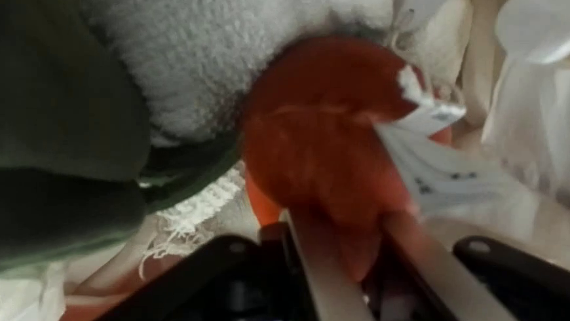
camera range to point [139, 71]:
138 mm.
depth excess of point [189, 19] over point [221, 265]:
23 mm.
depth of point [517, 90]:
216 mm.
